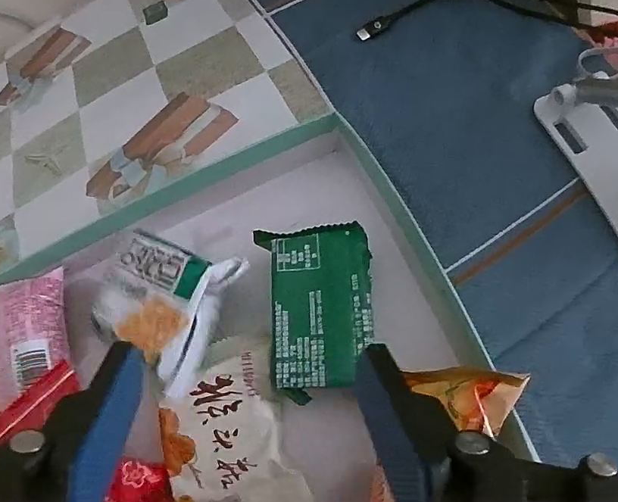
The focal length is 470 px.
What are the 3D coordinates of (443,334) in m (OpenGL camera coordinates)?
(0.061, -0.038, -0.202)

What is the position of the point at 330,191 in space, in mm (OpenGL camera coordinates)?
(11, 31, -240)

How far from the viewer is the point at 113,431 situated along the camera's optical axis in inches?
3.44

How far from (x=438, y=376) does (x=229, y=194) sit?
0.143 metres

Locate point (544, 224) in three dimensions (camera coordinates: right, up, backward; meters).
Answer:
(0.122, 0.012, -0.218)

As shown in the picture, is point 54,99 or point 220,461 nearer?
point 220,461

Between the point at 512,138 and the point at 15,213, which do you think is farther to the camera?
the point at 15,213

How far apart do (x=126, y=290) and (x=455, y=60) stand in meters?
0.233

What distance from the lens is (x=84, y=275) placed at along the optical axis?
244 mm

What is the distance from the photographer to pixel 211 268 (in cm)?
20.2

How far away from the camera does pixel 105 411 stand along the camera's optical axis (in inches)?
3.38

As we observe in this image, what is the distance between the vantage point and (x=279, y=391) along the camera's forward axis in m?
0.188

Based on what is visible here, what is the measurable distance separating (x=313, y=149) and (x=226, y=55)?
0.111 metres

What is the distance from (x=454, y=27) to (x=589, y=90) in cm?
10.3

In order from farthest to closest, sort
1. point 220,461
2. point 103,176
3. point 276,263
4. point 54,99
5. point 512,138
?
point 54,99, point 103,176, point 512,138, point 276,263, point 220,461

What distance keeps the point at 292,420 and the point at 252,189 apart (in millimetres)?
122

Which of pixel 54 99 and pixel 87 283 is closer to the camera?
pixel 87 283

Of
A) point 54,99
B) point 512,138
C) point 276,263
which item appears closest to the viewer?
point 276,263

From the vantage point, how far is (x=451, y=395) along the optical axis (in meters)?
0.156

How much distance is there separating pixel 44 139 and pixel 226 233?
0.583 ft

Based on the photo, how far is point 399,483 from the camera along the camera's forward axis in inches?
3.08

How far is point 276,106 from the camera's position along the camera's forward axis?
270 millimetres

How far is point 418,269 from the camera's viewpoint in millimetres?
208
